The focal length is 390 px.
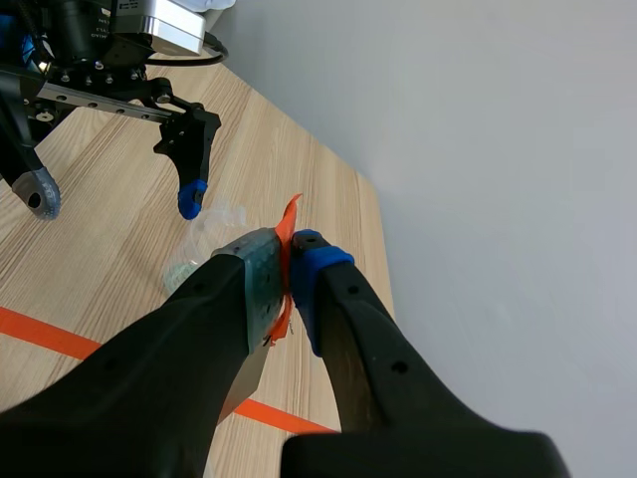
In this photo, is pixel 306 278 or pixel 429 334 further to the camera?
pixel 429 334

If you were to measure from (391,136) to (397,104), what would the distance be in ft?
0.25

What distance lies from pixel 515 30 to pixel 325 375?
74.6 centimetres

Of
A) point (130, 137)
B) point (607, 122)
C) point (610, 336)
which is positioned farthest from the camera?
point (610, 336)

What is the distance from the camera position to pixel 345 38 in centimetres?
88.9

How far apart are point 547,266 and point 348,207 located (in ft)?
1.58

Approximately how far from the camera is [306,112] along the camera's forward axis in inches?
39.45

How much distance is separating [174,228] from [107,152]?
0.13 metres

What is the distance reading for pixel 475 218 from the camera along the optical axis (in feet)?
3.04

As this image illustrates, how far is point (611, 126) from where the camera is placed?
0.76 m

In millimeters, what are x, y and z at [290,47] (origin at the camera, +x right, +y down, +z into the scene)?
(-84, -463, 950)

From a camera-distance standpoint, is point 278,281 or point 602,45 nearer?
point 278,281

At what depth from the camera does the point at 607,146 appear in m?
0.77

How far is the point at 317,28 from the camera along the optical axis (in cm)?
90.7

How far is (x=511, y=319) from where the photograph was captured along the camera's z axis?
96.1cm

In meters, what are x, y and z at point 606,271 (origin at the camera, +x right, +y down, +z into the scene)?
(0.614, 0.076, 0.837)

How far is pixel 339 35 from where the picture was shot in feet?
2.93

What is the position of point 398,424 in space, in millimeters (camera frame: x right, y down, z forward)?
(11, 27, 55)

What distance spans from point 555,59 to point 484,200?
0.32m

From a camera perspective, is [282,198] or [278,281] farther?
[282,198]

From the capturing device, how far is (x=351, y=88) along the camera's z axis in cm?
93.1

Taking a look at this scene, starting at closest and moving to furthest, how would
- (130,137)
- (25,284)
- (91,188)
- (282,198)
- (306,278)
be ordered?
(306,278) < (25,284) < (91,188) < (130,137) < (282,198)

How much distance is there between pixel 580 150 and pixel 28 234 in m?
0.93
